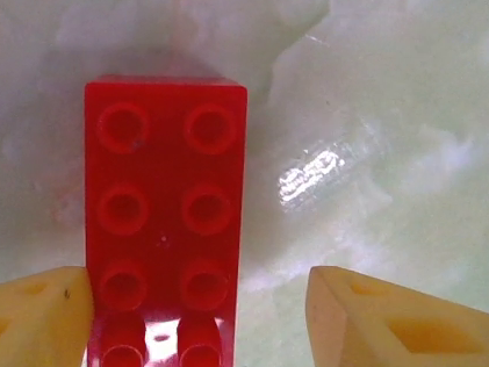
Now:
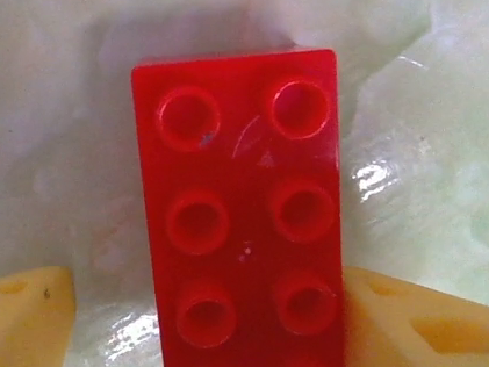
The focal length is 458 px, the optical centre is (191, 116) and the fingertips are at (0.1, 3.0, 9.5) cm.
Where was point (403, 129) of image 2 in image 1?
[310, 96]
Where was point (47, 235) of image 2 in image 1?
[15, 191]
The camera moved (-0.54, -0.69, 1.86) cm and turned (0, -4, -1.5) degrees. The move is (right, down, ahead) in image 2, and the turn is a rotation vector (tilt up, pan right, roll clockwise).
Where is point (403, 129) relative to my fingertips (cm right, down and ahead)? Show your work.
Same point in image 1: (310, 96)
Lens distortion: small
Corrected for the turn = (310, 96) rotated by (0, 4, 1.5) degrees = (345, 99)
Disparity in x = 345 − 403 = -58 px
Pixels from centre = 345 − 191 = 154 px
Depth = (focal length × move right − pixels from centre × move ahead) ÷ disparity = (458 × (-0.54) − 154 × 1.86) ÷ (-58) = (-247.32 − 286.44) ÷ (-58) = -533.76 ÷ (-58) = 9.2 cm
Right of the camera = (x − centre x) × depth ÷ focal length = (403 − 191) × 9.2 ÷ 458 = 4.3 cm
Down from the camera = (y − centre y) × depth ÷ focal length = (129 − 116) × 9.2 ÷ 458 = 0.3 cm
From the fingertips = (right, down, depth) − fingertips = (4.3, 0.3, 9.2) − (0.1, 3.0, 9.5) = (4.2, -2.7, -0.3) cm
Is that point where the fingertips would close? no
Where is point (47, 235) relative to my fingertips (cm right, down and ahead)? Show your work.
Same point in image 1: (15, 191)
Lens distortion: small
Corrected for the turn = (15, 191) rotated by (0, 4, 1.5) degrees = (49, 185)
Disparity in y = 185 − 235 = -50 px
Pixels from centre = 185 − 116 = 69 px
Depth = (focal length × move down − pixels from centre × move ahead) ÷ disparity = (458 × (-0.69) − 69 × 1.86) ÷ (-50) = (-316.02 − 128.34) ÷ (-50) = -444.36 ÷ (-50) = 8.9 cm
Right of the camera = (x − centre x) × depth ÷ focal length = (47 − 191) × 8.9 ÷ 458 = -2.8 cm
Down from the camera = (y − centre y) × depth ÷ focal length = (235 − 116) × 8.9 ÷ 458 = 2.3 cm
From the fingertips = (right, down, depth) − fingertips = (-2.8, 2.3, 8.9) − (0.1, 3.0, 9.5) = (-2.9, -0.7, -0.6) cm
Is that point where the fingertips would close? maybe
